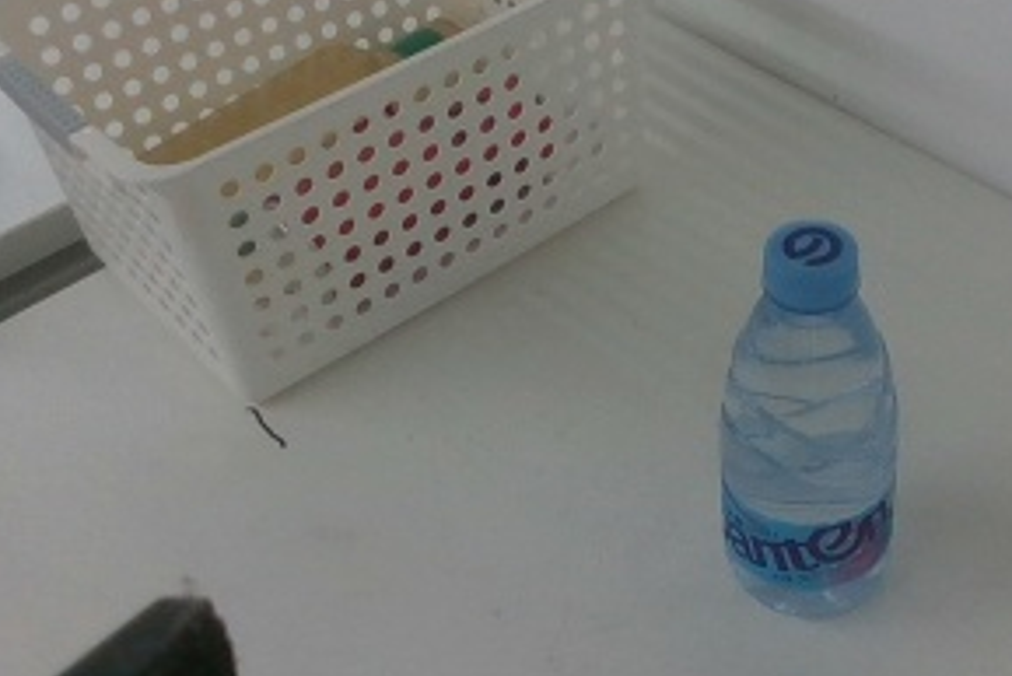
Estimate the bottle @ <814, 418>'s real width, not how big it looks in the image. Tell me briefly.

The physical width of the bottle @ <814, 418> comes out to 5.9 centimetres.

